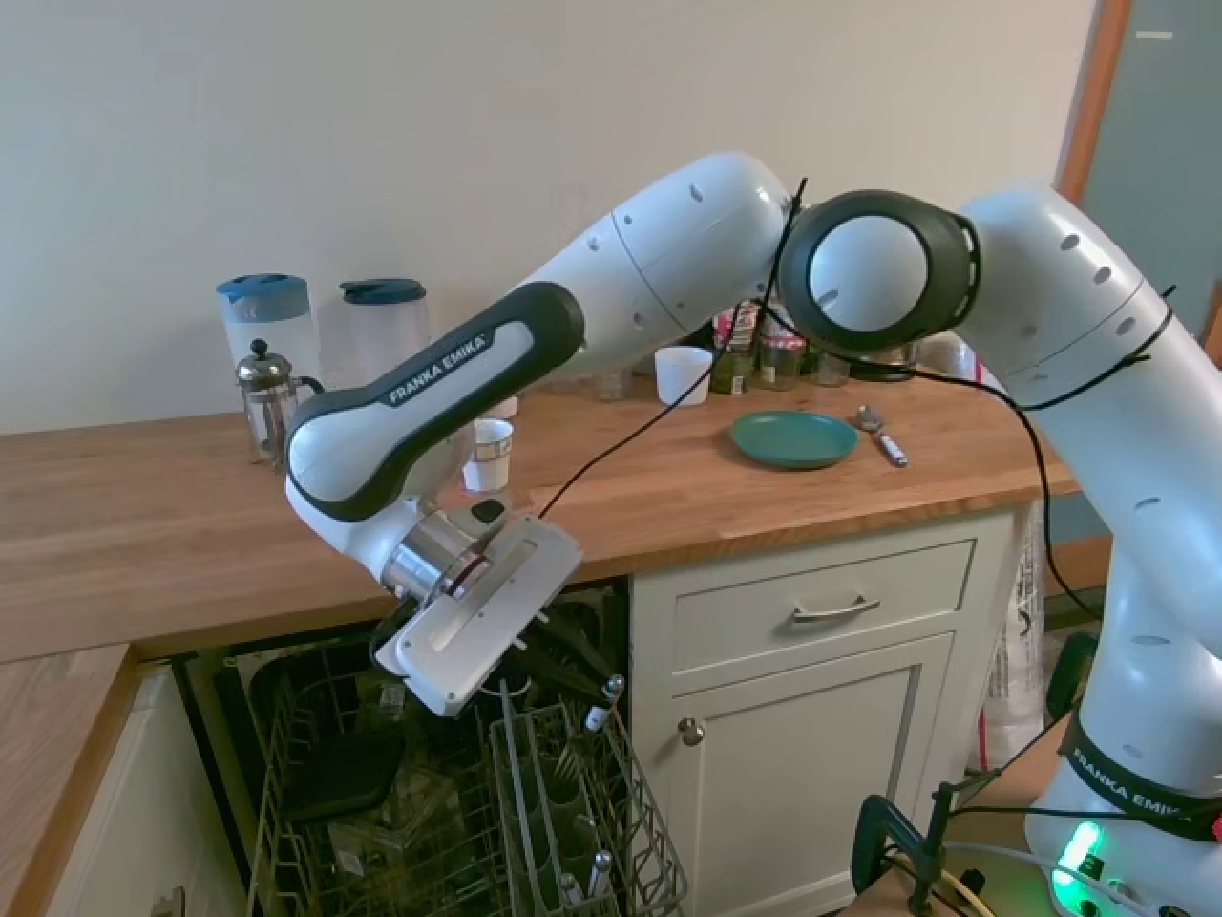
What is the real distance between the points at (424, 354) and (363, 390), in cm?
5.4
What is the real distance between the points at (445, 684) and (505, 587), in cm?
10.4
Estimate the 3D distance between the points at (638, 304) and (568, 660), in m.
0.316
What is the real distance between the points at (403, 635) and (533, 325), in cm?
28.0
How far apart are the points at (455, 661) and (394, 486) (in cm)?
16.0
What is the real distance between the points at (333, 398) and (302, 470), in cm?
5.8
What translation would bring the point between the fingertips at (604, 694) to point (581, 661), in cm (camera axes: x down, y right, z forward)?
-2.8, -2.0, 0.1
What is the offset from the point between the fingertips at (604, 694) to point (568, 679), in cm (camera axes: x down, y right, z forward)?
-1.7, -3.1, -1.3
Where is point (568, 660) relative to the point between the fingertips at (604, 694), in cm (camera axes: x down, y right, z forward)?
-2.9, -3.2, 0.3
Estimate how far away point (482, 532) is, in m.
0.688
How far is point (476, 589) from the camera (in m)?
0.673
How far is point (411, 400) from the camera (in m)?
0.549
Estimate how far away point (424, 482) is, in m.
0.625
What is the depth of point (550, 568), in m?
0.706
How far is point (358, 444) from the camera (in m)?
0.553
